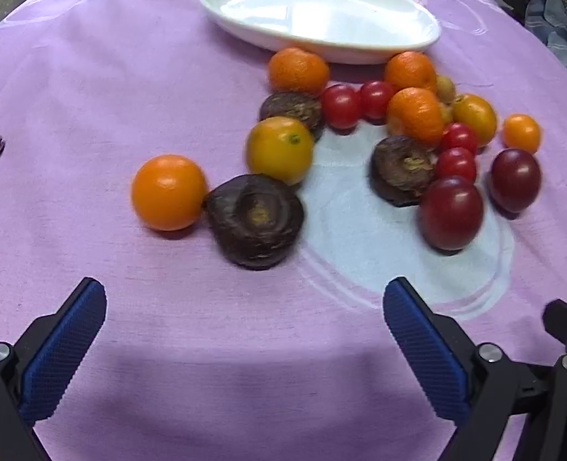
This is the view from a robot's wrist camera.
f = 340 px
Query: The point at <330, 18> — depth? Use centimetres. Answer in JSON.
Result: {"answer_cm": 31.7}
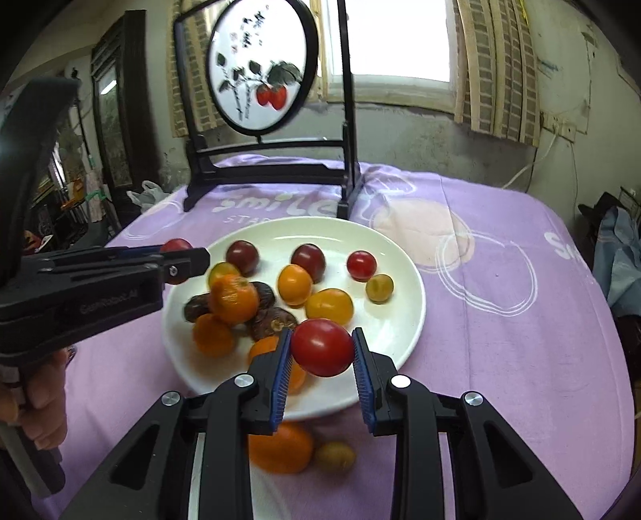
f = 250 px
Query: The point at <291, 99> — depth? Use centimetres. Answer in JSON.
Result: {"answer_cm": 29.9}
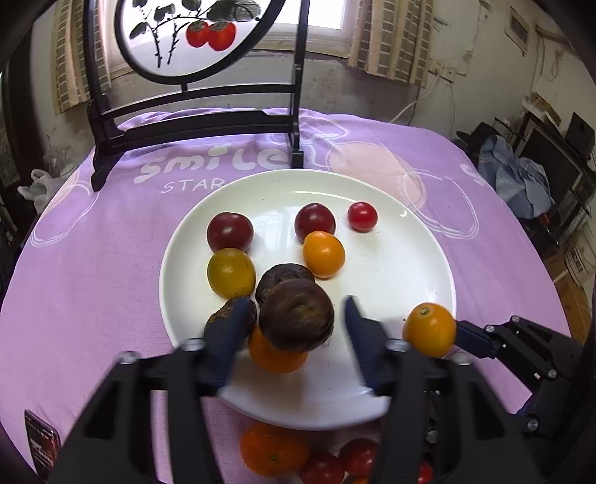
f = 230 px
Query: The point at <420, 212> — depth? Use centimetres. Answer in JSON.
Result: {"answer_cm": 27.3}
